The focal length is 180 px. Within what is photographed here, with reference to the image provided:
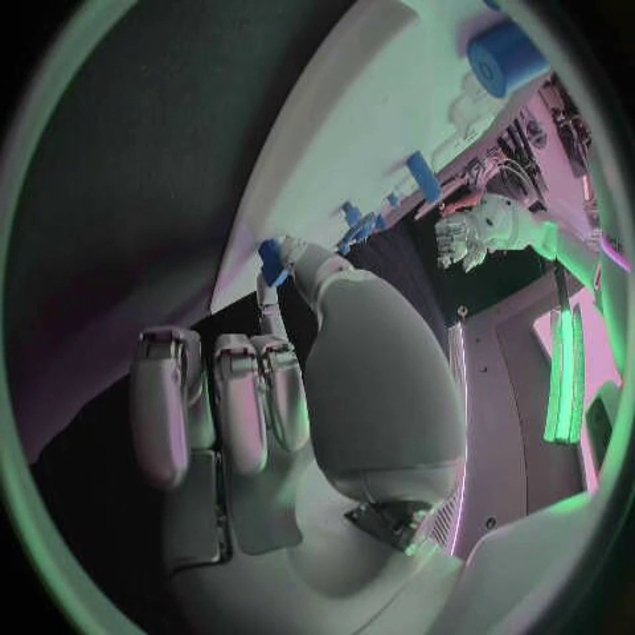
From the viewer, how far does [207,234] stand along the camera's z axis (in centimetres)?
8.6

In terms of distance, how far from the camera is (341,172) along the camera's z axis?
0.282ft

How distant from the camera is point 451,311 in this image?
240.7cm

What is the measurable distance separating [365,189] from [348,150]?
0.220ft

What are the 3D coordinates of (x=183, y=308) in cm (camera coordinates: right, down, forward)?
(-10.8, -0.5, 12.6)

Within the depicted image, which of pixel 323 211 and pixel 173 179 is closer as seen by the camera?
pixel 173 179

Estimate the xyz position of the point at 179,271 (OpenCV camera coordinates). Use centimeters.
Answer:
(-8.2, -2.2, 9.0)

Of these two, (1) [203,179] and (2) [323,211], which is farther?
(2) [323,211]

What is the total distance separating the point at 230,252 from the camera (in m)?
0.106

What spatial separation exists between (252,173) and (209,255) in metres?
0.053

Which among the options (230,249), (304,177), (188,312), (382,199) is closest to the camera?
(304,177)

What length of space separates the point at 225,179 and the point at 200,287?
0.081m

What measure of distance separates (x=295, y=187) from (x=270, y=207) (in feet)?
0.047

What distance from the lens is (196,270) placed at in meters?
0.103

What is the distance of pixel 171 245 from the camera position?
71 mm

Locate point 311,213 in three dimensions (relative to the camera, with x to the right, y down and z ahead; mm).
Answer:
(-1, -54, 109)

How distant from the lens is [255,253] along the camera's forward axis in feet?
0.428

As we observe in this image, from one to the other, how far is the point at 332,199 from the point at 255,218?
0.172 ft

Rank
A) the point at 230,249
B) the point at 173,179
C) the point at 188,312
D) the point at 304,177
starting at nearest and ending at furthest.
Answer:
the point at 173,179
the point at 304,177
the point at 230,249
the point at 188,312

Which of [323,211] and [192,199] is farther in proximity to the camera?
[323,211]

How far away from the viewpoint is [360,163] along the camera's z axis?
0.285 feet

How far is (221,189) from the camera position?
0.227 ft

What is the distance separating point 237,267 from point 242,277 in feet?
0.073
